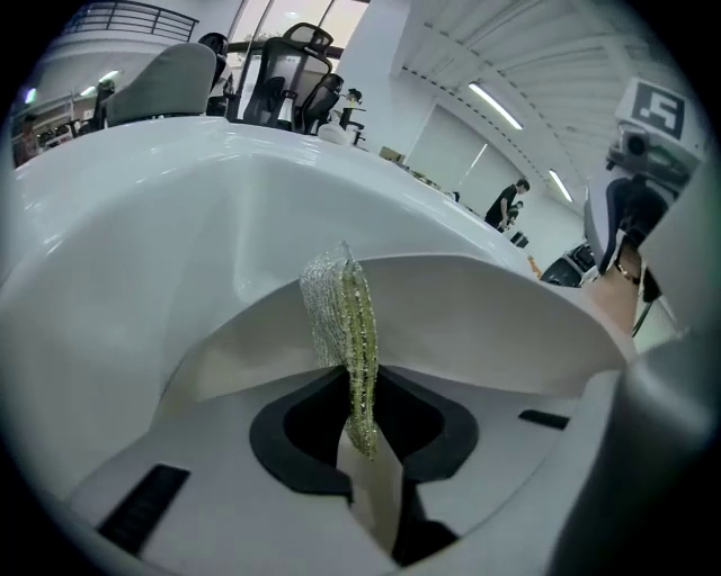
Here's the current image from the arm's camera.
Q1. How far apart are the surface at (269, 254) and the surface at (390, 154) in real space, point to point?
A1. around 4628 mm

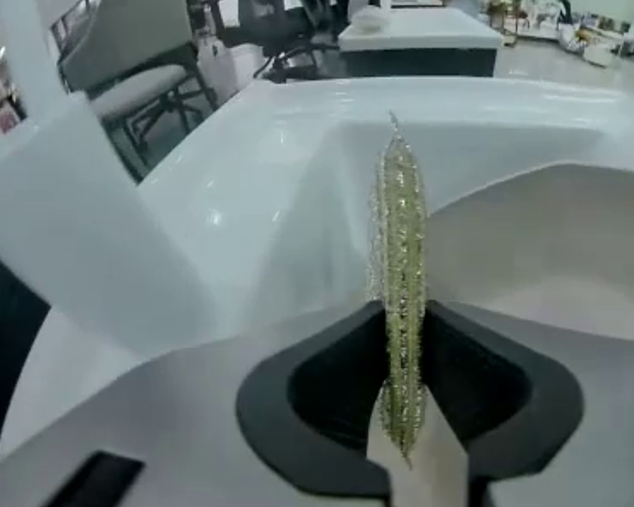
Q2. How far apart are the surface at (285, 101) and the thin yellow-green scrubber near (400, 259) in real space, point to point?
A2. around 230 mm

